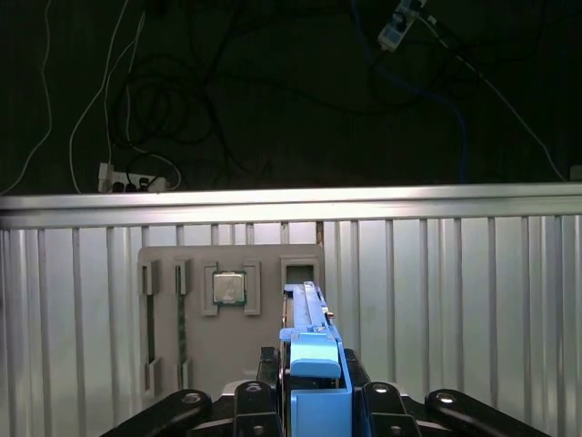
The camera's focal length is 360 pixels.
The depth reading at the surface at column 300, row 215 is 41 cm.
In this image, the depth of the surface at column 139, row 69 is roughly 123 cm.
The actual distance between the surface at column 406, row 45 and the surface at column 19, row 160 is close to 140 cm.
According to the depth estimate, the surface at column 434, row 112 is 124 cm from the camera.
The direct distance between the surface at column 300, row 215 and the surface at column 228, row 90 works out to 96 cm.
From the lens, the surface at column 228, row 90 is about 123 cm away.
